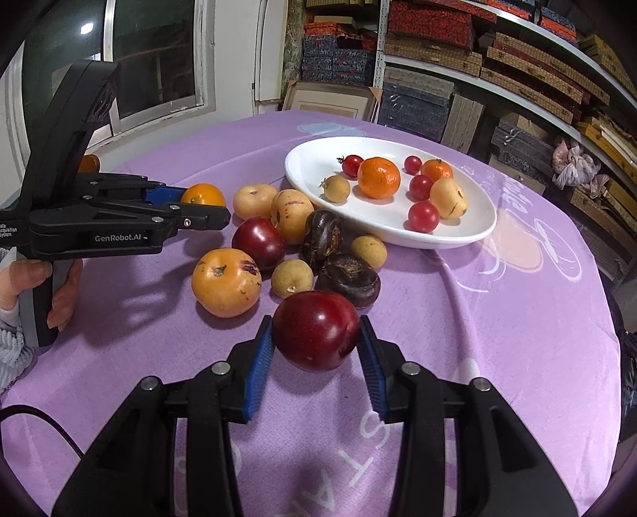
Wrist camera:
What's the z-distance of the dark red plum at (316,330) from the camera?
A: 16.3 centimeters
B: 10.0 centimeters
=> B
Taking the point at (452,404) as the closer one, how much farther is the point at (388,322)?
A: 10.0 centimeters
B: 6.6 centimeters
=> A
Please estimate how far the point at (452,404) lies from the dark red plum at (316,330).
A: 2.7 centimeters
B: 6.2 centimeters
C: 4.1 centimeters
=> B
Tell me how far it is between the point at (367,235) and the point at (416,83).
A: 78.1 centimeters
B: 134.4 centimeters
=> B
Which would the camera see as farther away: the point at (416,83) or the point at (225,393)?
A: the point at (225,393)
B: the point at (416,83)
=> B
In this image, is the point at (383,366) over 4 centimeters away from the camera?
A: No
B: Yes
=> B
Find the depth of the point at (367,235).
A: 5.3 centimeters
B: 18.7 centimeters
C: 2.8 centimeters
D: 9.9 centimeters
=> B
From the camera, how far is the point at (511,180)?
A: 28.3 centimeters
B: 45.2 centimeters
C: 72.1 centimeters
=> B
